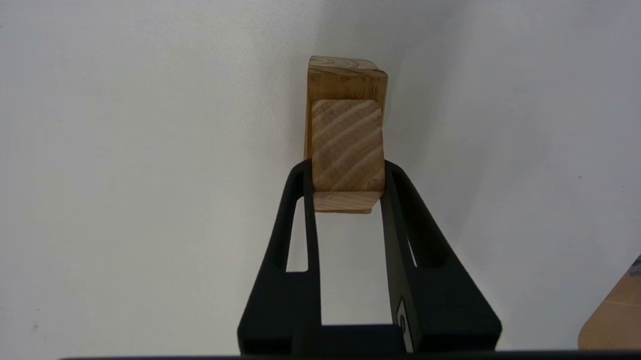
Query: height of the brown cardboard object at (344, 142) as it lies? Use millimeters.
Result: 67 mm.
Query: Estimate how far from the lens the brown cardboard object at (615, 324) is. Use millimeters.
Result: 233 mm.
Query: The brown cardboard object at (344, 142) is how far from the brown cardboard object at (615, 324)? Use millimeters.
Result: 263 mm.
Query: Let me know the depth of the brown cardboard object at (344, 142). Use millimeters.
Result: 116 mm.
